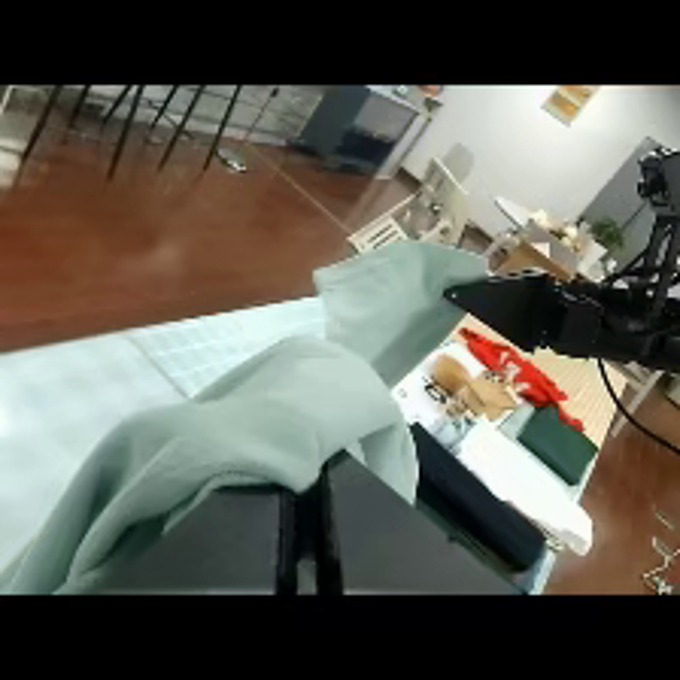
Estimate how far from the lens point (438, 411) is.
1.64 meters
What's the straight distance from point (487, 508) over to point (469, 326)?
1.05 meters
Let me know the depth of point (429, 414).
1.60 meters
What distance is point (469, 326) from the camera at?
2.29 meters
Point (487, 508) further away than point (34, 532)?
yes
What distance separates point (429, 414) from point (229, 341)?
0.49 meters
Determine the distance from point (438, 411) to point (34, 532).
1.03 meters
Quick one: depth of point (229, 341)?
1.39 meters
